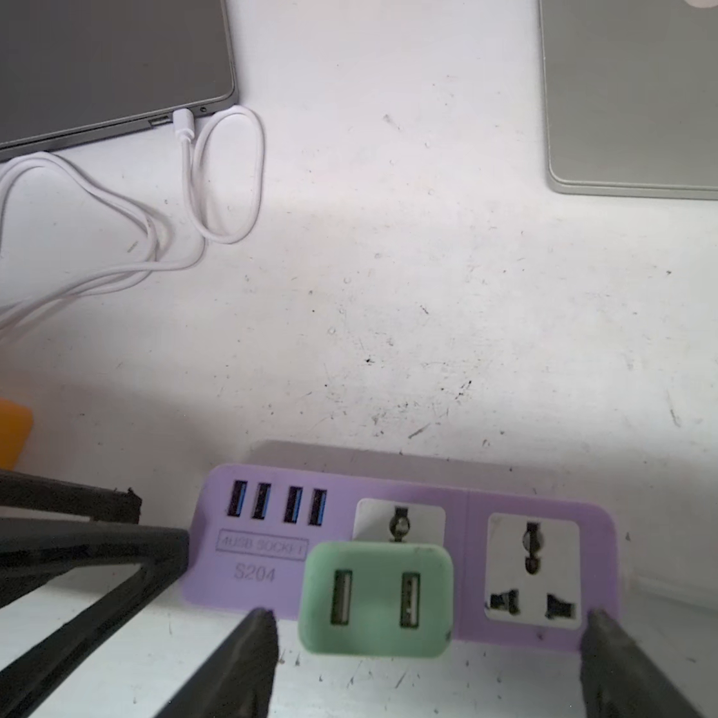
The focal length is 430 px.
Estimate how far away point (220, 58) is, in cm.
27.5
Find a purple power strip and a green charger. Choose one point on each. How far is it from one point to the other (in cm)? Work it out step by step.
Purple power strip: pixel (247, 554), depth ≈ 15.7 cm
Green charger: pixel (376, 589), depth ≈ 11.7 cm
Gap in the image plane ≈ 5.1 cm
Depth gap = 15.7 - 11.7 = 4.0 cm
Straight-line distance = sqrt(gap in the image plane^2 + depth gap^2) = sqrt(5.1^2 + 4.0^2) = 6.5 cm
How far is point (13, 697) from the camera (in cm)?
10.6
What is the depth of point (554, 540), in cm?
15.9
